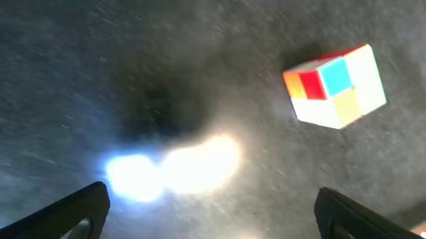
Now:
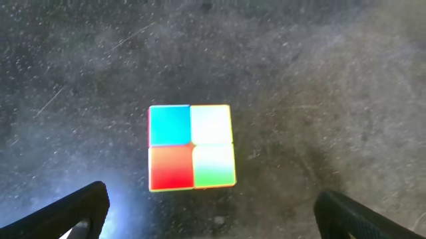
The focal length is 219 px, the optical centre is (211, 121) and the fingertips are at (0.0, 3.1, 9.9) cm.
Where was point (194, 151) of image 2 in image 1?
[356, 90]
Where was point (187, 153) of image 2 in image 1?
[352, 93]
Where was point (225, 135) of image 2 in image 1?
[372, 69]
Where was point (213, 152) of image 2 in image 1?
[367, 85]
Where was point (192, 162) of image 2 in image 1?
[356, 98]
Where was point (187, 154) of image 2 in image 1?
[352, 94]
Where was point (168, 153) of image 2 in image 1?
[341, 98]
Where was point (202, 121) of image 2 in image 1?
[355, 64]
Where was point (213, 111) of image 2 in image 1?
[360, 53]
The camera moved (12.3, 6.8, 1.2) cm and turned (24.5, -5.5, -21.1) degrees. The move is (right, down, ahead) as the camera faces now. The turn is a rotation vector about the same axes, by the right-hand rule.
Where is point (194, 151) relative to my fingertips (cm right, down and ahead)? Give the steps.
Match in image 1: (356, 90)
Lens distortion: small
With the camera's turn undone = (356, 90) rotated by (-24.5, 5.5, 21.1) degrees = (387, 255)
Shift in x = 387 - 194 = 193 px
Pixels from centre = 387 - 211 = 176 px
Depth = (focal length · move right - pixels from centre · move ahead) / shift = (219 · 12.3 - 176 · 1.2) / 193 = (2693.7 - 211.2) / 193 = 2482.5 / 193 = 12.9 cm
Right of the camera = (x - centre x) · depth / focal length = (194 - 211) · 12.9 / 219 = -1.0 cm
Down from the camera = (y - centre y) · depth / focal length = (151 - 121) · 12.9 / 219 = 1.8 cm
Offset = (right, down, depth) - fingertips = (-1.0, 1.8, 12.9) - (0.0, 3.1, 9.9) = (-1.0, -1.3, 3.0) cm
Would the fingertips close on that exact spot? no
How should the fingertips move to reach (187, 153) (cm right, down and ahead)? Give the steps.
Match in image 1: (352, 93)
Lens distortion: small
With the camera's turn undone = (352, 93) rotated by (-24.5, 5.5, 21.1) degrees = (381, 257)
Shift in x = 381 - 187 = 194 px
Pixels from centre = 381 - 211 = 170 px
Depth = (focal length · move right - pixels from centre · move ahead) / shift = (219 · 12.3 - 170 · 1.2) / 194 = (2693.7 - 204) / 194 = 2489.7 / 194 = 12.8 cm
Right of the camera = (x - centre x) · depth / focal length = (187 - 211) · 12.8 / 219 = -1.4 cm
Down from the camera = (y - centre y) · depth / focal length = (153 - 121) · 12.8 / 219 = 1.9 cm
Offset = (right, down, depth) - fingertips = (-1.4, 1.9, 12.8) - (0.0, 3.1, 9.9) = (-1.4, -1.2, 2.9) cm
Would the fingertips close on that exact spot? no
